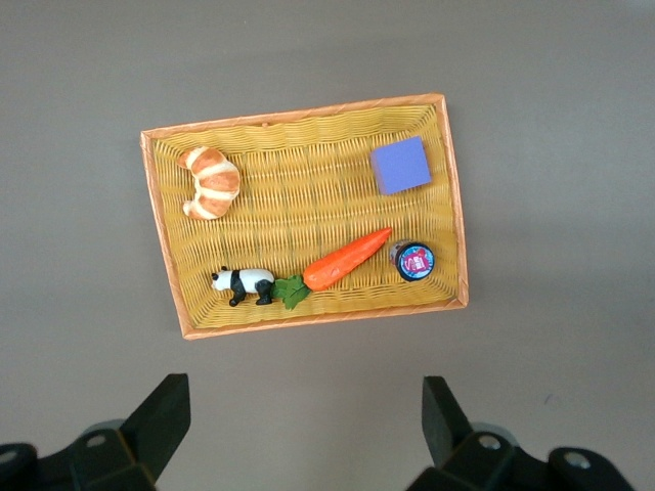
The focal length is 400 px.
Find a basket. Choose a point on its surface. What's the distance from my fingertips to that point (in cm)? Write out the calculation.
Where the fingertips would meet: at (305, 399), depth ≈ 16.4 cm
Basket: at (310, 198), depth ≈ 57.7 cm
Ahead = object depth − fingertip depth = 57.7 − 16.4 = 41.3 cm
Right of the fingertips ≈ -1.9 cm
Down from the fingertips ≈ -13.6 cm
Distance = √(ahead² + right² + down²) = √(41.3² + (-1.9)² + (-13.6)²) = 43.5 cm
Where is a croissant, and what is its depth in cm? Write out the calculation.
Pixel: (217, 178)
Edges: (205, 147), (214, 218)
Apparent span = √((214 − 205)² + (218 − 147)²) = 72 px
Actual span ≈ 9.6 cm
Distance = focal length × actual span / apparent span = 400 × 9.6 / 72 = 53.3 cm
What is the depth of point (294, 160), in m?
0.569
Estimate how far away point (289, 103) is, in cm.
56.2
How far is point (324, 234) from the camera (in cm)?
58.3
